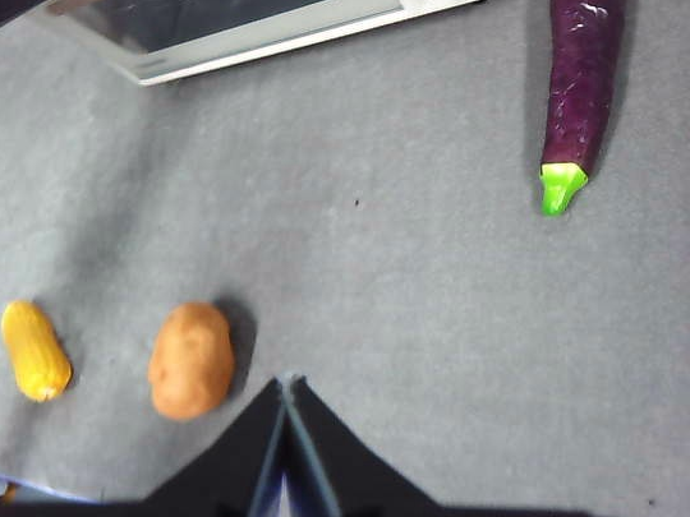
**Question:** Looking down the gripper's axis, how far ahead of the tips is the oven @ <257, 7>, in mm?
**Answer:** 393 mm

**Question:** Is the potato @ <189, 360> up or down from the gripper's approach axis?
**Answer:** Down

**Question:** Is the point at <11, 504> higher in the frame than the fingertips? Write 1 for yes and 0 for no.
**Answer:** 0

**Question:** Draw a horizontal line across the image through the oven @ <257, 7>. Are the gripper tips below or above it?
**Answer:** Below

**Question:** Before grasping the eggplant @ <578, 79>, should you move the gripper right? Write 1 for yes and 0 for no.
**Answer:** 1

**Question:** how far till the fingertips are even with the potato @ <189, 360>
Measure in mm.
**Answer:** 261 mm

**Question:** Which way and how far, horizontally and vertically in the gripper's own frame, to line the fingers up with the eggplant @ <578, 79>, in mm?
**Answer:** Right by 172 mm and up by 59 mm

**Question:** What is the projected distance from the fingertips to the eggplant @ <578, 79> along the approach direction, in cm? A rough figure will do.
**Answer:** 25 cm

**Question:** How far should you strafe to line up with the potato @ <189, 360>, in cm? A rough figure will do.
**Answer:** Left by 7 cm

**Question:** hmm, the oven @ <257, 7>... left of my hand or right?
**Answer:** Left

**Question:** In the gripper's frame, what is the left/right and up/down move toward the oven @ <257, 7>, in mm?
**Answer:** Left by 26 mm and up by 109 mm

